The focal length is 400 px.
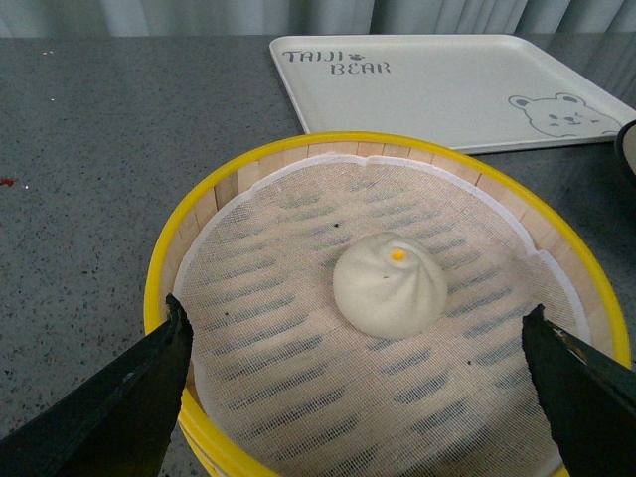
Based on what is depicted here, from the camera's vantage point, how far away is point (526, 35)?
64.1cm

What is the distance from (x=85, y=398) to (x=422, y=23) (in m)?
0.659

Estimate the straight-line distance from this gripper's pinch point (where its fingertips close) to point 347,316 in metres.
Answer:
0.096

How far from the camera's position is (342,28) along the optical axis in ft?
1.853

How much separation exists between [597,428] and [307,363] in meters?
0.127

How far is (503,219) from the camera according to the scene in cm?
24.9

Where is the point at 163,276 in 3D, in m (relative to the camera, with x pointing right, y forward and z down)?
(-0.068, 0.174, 0.014)

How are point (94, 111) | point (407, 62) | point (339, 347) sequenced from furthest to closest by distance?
point (407, 62)
point (94, 111)
point (339, 347)

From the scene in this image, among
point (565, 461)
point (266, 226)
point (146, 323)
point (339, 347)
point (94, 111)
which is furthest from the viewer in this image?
point (94, 111)

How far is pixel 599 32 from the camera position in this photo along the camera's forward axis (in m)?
0.676

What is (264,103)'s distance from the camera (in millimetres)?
408

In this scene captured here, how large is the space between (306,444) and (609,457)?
0.375ft

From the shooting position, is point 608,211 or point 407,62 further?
point 407,62

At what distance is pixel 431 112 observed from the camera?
1.392ft

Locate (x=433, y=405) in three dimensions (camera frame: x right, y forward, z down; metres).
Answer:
(0.052, 0.178, 0.073)

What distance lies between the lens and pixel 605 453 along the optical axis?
0.075 m

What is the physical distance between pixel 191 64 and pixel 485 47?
424 mm

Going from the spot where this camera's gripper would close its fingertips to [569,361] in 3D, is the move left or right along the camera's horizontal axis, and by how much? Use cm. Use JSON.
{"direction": "right", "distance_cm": 4.4}

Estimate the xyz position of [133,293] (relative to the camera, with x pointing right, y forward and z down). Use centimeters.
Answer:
(-11.1, 23.8, 3.0)

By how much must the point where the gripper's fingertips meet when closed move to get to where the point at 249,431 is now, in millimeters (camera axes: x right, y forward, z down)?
(-37, 60, 55)

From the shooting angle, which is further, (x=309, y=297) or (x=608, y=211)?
(x=608, y=211)

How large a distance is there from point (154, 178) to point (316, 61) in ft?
0.929

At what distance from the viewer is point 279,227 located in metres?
0.246

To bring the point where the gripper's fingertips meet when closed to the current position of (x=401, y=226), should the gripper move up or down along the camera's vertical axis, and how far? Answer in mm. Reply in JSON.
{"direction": "up", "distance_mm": 33}

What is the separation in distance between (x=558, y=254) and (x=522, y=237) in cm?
2.5

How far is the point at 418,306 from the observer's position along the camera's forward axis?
184mm

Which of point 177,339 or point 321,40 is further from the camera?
point 321,40
